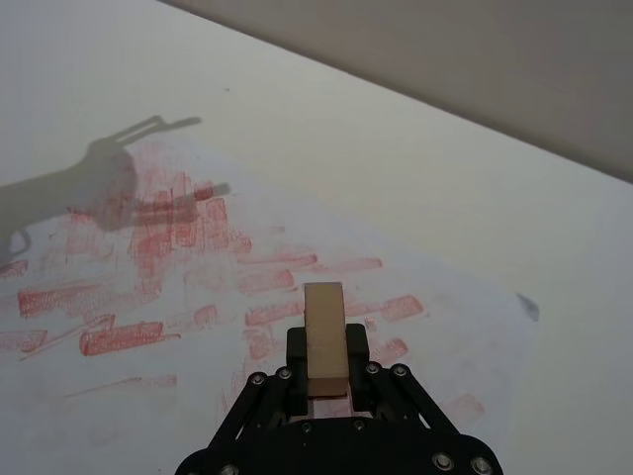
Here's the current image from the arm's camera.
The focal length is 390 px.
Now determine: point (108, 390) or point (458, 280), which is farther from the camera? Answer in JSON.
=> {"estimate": "point (458, 280)"}
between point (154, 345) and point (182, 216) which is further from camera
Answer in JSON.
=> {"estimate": "point (182, 216)"}
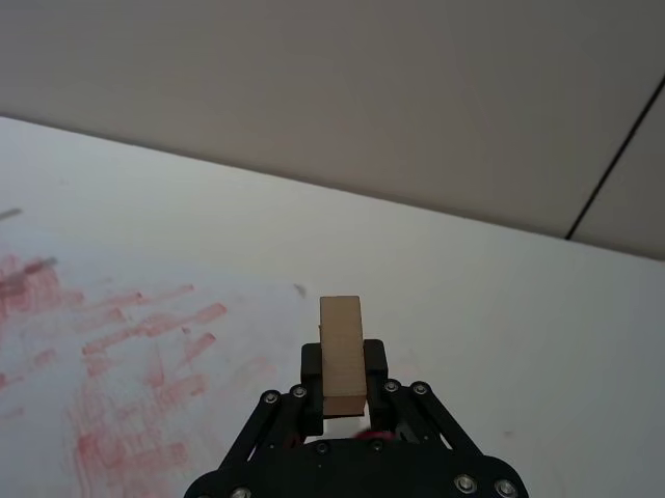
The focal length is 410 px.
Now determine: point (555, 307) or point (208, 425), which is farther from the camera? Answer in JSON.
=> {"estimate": "point (555, 307)"}
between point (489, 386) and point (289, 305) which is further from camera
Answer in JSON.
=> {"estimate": "point (289, 305)"}
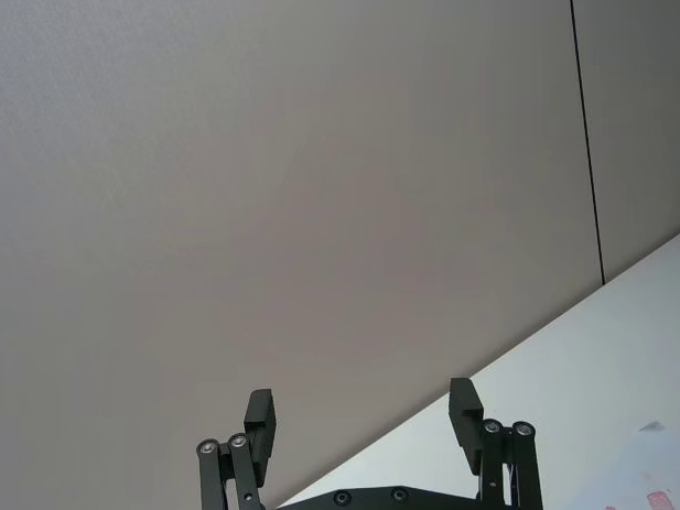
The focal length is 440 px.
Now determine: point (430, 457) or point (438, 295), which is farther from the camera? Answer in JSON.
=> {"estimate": "point (438, 295)"}
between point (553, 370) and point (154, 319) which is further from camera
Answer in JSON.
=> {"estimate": "point (553, 370)"}
